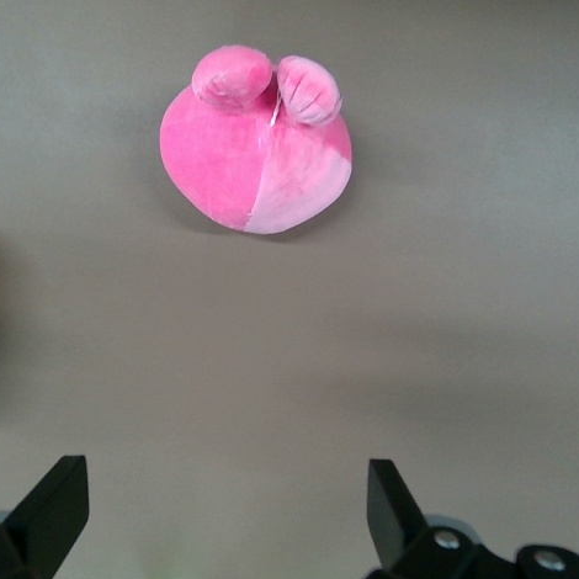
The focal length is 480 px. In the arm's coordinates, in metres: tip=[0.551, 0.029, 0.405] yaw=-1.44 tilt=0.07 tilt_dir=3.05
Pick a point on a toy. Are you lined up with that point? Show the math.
Toy: at (256, 144)
Going straight down, the gripper lands at: (256, 284)
Gap right in the picture ≈ 0.005 m
Gap up in the picture ≈ 0.140 m
Picture right, in the arm's axes = (cos(yaw), sin(yaw)) = (cos(-1.44), sin(-1.44)) = (0.130, -0.991)
Picture up, in the arm's axes = (-sin(yaw), cos(yaw)) = (0.991, 0.130)
Move = gap right * picture right + gap up * picture up = 0.005 * (0.130, -0.991) + 0.140 * (0.991, 0.130) = (0.139, 0.013) m
New position = tip + move = (0.551, 0.029) + (0.139, 0.013) = (0.690, 0.042) m
Distance to move = sqrt(0.139^2 + 0.013^2) = 0.140 m
Lined up (within 0.02 m)? 0.140 >= 0.02, so no
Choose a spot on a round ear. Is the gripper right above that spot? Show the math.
Round ear: at (232, 74)
Going straight down, the gripper lands at: (256, 284)
Gap right in the picture ≈ -0.010 m
Gap up in the picture ≈ 0.182 m
Picture right, in the arm's axes = (cos(yaw), sin(yaw)) = (cos(-1.44), sin(-1.44)) = (0.130, -0.991)
Picture up, in the arm's axes = (-sin(yaw), cos(yaw)) = (0.991, 0.130)
Move = gap right * picture right + gap up * picture up = -0.010 * (0.130, -0.991) + 0.182 * (0.991, 0.130) = (0.179, 0.034) m
New position = tip + move = (0.551, 0.029) + (0.179, 0.034) = (0.730, 0.063) m
Distance to move = sqrt(0.179^2 + 0.034^2) = 0.182 m
Lined up (within 0.02 m)? 0.182 >= 0.02, so no
